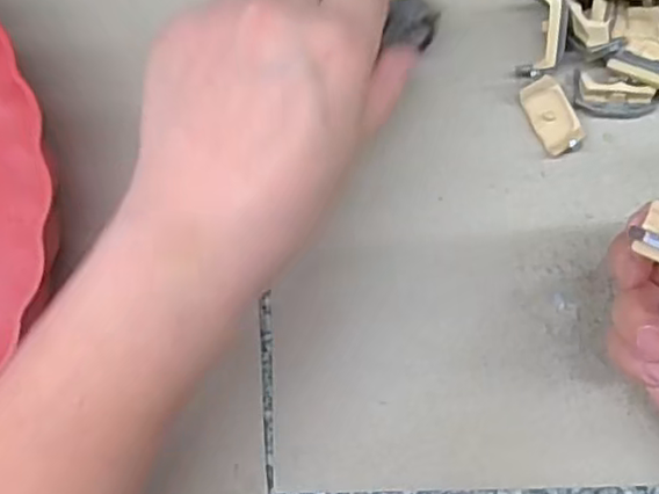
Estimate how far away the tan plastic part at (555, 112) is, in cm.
31.7
